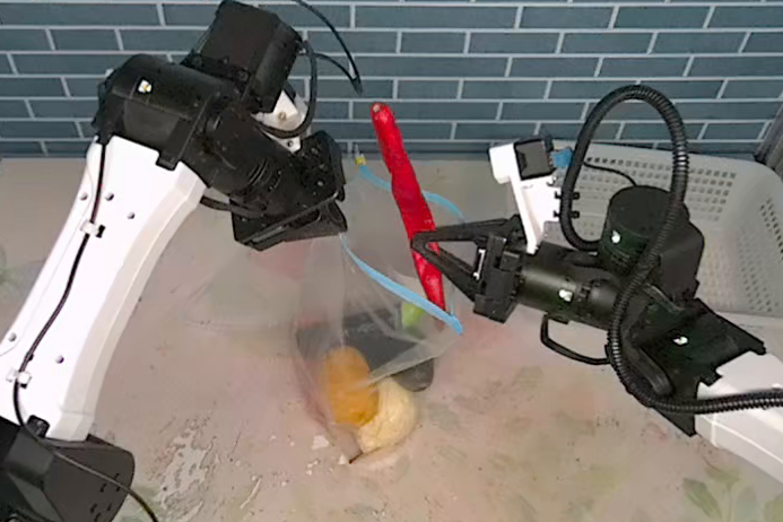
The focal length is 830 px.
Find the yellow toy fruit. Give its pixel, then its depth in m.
(348, 391), 0.862 m
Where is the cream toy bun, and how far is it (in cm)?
(393, 416), 90.2 cm
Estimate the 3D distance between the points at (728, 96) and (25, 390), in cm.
106.1
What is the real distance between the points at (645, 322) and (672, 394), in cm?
5.5
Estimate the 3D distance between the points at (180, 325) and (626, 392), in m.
0.611
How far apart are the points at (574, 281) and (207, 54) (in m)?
0.335
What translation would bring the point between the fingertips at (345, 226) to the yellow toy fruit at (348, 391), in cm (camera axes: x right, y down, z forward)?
0.3, 17.0, 10.7
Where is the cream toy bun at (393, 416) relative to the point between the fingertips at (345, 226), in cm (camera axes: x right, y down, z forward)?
5.2, 20.5, 14.7
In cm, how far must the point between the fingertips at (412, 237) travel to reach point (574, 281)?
14.5
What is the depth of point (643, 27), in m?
1.096
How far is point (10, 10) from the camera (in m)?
1.075
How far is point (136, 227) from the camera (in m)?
0.500
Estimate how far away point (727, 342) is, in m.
0.603
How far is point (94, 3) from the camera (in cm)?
106.3
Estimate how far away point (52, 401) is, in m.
0.475
